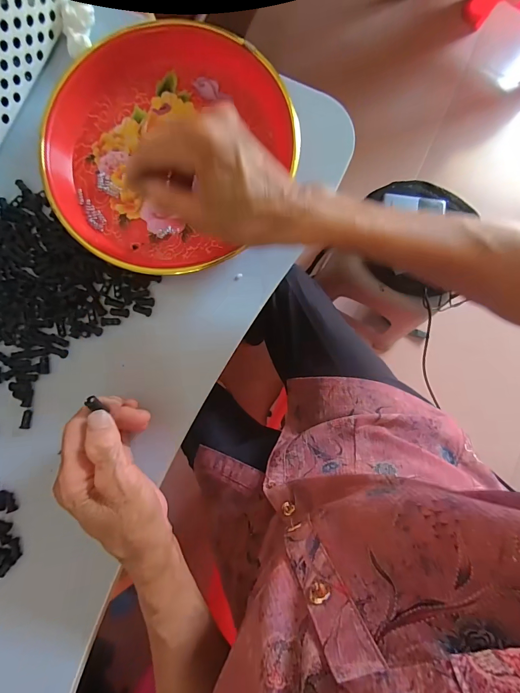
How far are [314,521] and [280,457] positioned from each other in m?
0.175

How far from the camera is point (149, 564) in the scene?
24.0 cm

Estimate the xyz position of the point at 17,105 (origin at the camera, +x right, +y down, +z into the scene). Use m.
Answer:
(-0.225, -0.224, 0.307)

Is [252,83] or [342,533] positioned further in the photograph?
[252,83]

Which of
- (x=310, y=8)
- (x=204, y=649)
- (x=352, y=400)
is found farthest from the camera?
(x=310, y=8)

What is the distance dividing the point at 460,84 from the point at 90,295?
4.890ft

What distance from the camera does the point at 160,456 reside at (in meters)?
0.293

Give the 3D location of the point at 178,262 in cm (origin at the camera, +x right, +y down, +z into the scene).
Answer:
(-7.5, -7.7, 30.3)

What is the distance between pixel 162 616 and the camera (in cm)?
25.0

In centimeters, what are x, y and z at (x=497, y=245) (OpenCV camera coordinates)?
(14.8, -6.3, 20.6)

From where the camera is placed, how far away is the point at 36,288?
0.301 metres

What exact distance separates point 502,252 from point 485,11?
4.887ft

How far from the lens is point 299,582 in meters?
0.229

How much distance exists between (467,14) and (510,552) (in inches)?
65.99

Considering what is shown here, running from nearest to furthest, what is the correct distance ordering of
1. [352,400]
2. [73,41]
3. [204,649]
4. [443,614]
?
[443,614] < [204,649] < [73,41] < [352,400]

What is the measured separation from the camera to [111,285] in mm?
303

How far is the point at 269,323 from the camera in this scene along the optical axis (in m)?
0.548

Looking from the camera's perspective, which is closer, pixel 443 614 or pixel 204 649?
pixel 443 614

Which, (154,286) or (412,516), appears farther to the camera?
(154,286)

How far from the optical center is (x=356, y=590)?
0.202m

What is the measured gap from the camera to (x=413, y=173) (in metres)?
1.122

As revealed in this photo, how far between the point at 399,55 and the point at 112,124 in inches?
57.09

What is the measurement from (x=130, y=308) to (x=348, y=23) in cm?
156.6
